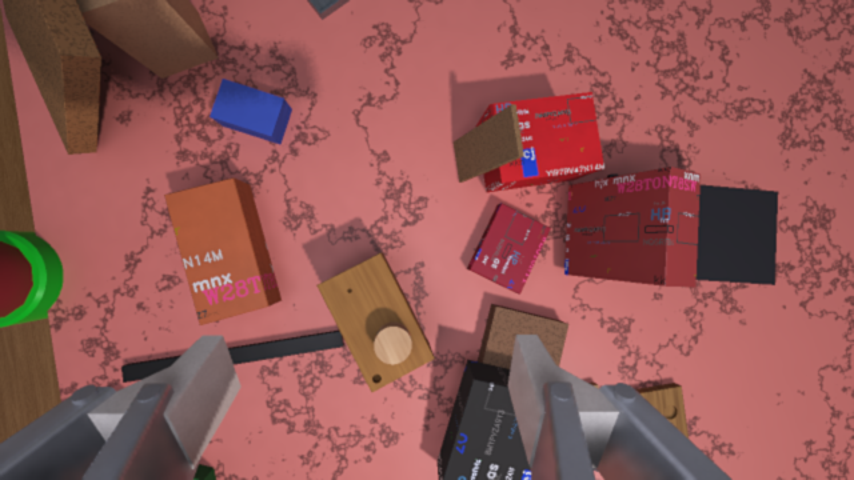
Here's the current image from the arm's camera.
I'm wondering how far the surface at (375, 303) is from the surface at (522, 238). 16 cm.
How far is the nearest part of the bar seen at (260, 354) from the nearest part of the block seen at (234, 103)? 20 cm.
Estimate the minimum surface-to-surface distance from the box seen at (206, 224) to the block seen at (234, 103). 5 cm.
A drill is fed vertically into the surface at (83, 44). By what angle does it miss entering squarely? 41 degrees.
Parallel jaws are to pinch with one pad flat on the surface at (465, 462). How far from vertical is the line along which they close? 11 degrees.
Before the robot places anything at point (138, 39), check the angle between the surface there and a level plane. 90 degrees.
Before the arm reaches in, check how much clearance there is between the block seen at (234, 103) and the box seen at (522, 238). 23 cm.
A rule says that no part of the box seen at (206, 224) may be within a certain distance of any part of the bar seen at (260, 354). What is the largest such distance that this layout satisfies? 3 cm.
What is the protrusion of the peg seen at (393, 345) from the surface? 2 cm.
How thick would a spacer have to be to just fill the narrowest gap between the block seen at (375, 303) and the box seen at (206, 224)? 5 cm.
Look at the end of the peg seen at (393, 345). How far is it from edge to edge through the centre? 3 cm.
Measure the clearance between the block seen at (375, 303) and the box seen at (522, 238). 7 cm.
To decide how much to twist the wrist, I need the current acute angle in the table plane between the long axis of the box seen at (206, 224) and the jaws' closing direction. 75 degrees.
